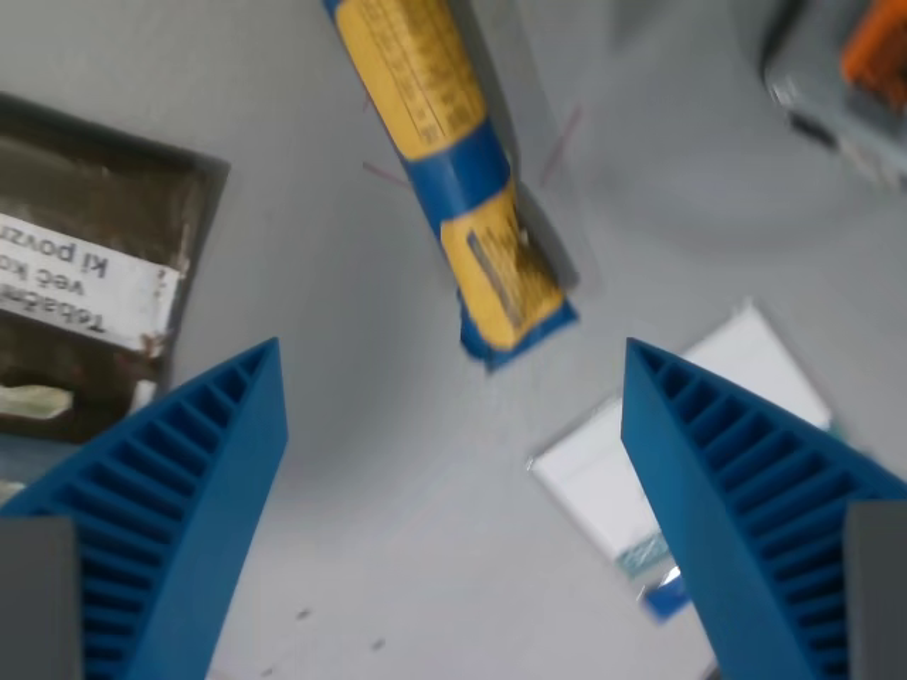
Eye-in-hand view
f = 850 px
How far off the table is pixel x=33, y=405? Its height is 0.7 inches.
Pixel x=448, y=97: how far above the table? It's 1.3 inches up.
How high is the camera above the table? It's 11.8 inches up.
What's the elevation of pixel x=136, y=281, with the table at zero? It's 0.0 inches up.
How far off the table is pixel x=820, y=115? Its height is 0.8 inches.
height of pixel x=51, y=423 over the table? Its height is 0.8 inches.
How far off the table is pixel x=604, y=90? It's 0.0 inches up.
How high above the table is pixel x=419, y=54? It's 1.3 inches up.
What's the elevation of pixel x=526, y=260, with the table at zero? Its height is 1.1 inches.
